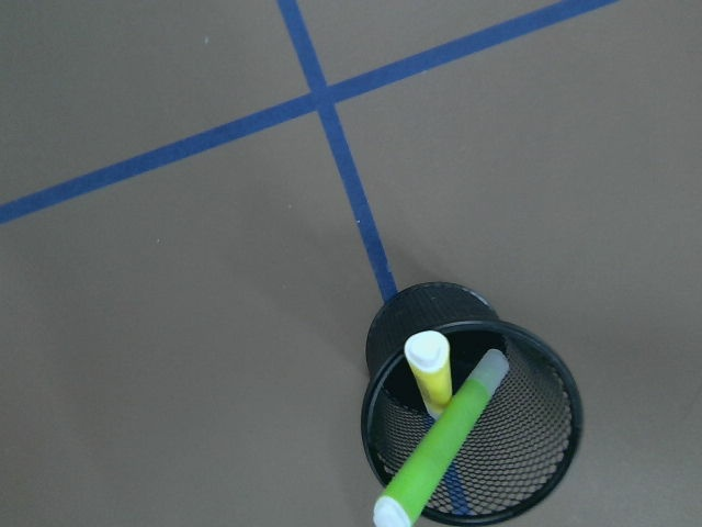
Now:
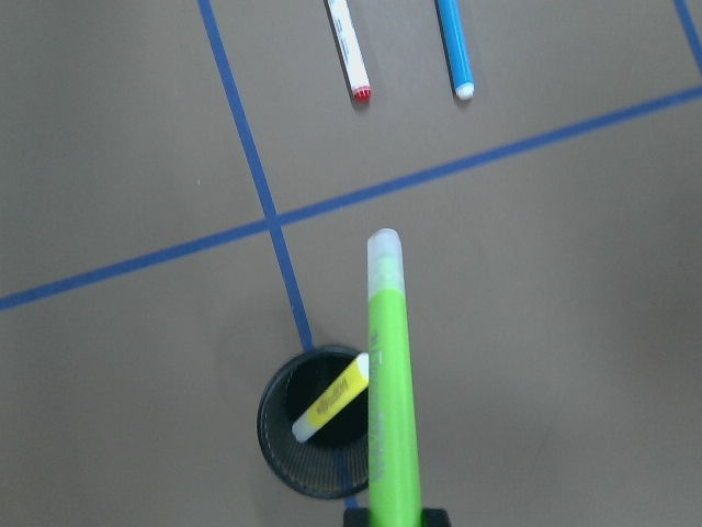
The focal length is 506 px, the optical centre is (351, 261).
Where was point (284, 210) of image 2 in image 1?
[337, 79]
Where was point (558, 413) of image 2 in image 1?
out of view
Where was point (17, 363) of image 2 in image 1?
out of view
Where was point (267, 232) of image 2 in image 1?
[314, 113]
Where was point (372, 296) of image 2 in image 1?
moved
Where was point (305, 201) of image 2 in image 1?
[368, 63]
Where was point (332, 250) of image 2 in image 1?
[411, 137]
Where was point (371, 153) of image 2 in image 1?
out of view
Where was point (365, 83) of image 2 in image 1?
out of view
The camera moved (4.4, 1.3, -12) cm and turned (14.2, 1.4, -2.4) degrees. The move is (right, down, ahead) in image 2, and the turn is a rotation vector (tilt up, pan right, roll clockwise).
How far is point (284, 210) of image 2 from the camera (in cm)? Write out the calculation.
In image 1: (337, 79)
Lens distortion: small
Corrected for the turn = (337, 79) rotated by (-14.2, -1.4, 2.4) degrees = (330, 211)
Disparity in x = 330 - 284 = 46 px
Pixels from centre = 330 - 351 = -21 px
Depth = (focal length * move right - pixels from centre * move ahead) / disparity = (506 * 4.4 - (-21) * (-12)) / 46 = (2226.4 - 252) / 46 = 1974.4 / 46 = 42.9 cm
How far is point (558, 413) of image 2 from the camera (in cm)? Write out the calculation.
In image 1: out of view, so can't triangulate
Estimated depth: about 40.9 cm
